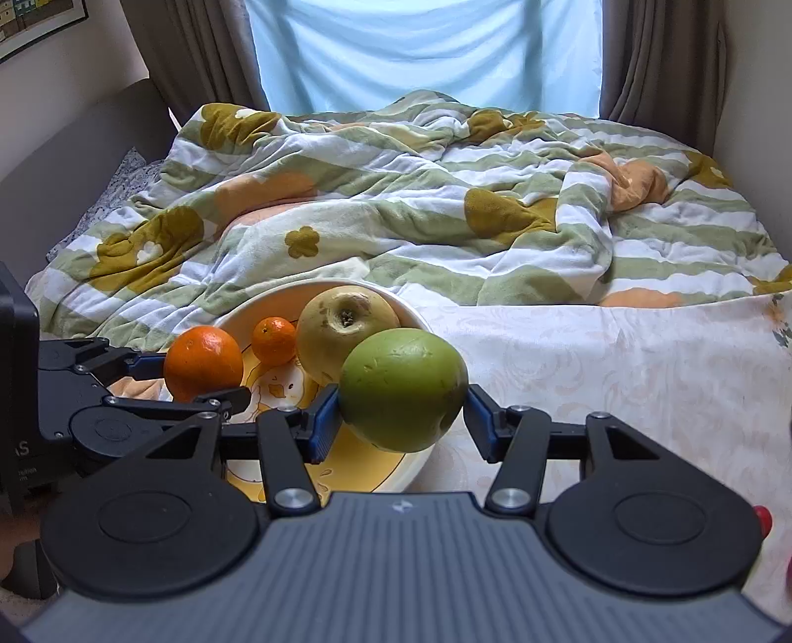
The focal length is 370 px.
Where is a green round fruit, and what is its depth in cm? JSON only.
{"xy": [402, 387], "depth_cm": 11.3}
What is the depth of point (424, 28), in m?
1.044
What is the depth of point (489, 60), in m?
1.094
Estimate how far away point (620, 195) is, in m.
0.639
